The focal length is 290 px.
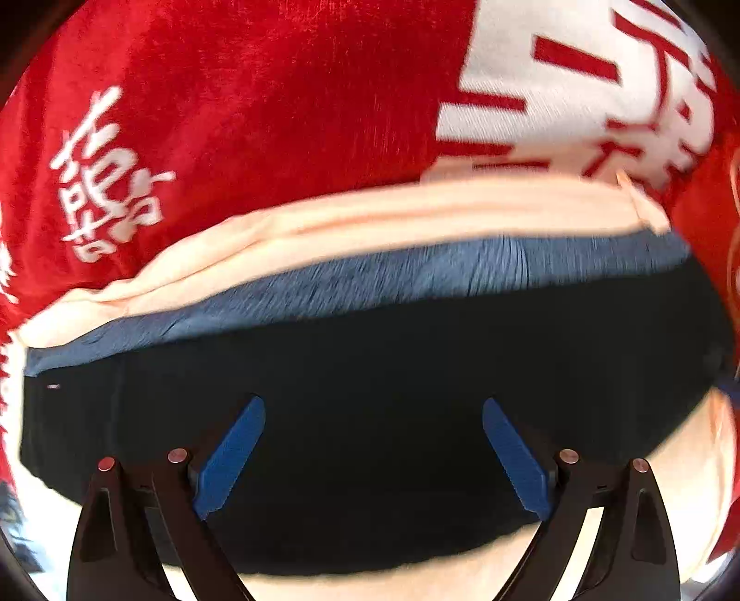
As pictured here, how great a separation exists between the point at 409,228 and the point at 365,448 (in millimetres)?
128

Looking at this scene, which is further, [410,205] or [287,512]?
[410,205]

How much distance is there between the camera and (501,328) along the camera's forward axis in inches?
5.61

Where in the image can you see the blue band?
(417,272)

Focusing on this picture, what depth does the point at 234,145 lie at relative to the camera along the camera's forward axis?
127mm

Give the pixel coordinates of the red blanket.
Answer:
(259, 107)

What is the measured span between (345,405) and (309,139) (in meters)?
0.14

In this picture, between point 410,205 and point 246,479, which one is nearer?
point 246,479

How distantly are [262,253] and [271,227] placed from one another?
0.02 metres

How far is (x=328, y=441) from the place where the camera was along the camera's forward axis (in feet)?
0.43

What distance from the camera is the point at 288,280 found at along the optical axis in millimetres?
165

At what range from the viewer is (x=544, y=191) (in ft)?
0.57

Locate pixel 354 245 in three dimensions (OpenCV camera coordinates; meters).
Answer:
(-0.010, -0.042, 0.169)

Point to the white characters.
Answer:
[615, 77]

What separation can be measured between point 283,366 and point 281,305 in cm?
3.6

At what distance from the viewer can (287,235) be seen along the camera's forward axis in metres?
0.18

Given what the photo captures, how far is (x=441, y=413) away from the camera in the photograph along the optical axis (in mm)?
130

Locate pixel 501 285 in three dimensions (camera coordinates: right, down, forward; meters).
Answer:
(0.075, -0.017, 0.152)

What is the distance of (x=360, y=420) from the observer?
5.21 inches
